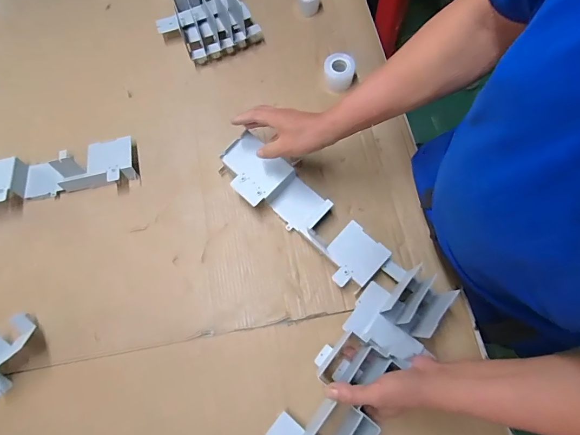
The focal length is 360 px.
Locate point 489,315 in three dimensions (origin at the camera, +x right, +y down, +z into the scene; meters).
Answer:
(0.273, 0.133, 0.500)

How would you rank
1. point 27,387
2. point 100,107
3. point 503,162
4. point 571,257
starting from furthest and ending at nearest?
point 100,107 > point 27,387 > point 503,162 > point 571,257

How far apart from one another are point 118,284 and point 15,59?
565 mm

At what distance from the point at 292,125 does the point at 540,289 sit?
1.151 ft

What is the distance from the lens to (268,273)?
0.608 metres

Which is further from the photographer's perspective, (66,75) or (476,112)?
(66,75)

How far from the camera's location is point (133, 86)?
71.7cm

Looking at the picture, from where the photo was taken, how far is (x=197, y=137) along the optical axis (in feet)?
2.227

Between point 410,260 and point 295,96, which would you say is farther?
point 295,96

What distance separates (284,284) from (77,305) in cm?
34.7

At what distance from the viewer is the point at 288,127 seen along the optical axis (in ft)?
1.702

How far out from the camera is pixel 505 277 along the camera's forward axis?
38.2 centimetres

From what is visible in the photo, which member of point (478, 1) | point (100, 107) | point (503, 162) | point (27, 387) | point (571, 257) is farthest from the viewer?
point (100, 107)

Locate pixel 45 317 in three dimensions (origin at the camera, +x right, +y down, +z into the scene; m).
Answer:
(-0.404, 0.164, 0.579)

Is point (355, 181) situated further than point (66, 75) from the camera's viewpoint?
No

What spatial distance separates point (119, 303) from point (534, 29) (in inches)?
24.84

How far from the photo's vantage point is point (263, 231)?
0.620 meters

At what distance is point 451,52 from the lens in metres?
0.419

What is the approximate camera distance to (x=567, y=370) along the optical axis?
0.372m

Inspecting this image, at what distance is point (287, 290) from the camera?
0.598 meters

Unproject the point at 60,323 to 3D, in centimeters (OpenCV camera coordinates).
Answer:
(-37.8, 17.4, 58.0)

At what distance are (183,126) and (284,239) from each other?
30.1 centimetres

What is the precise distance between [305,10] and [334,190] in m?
0.405
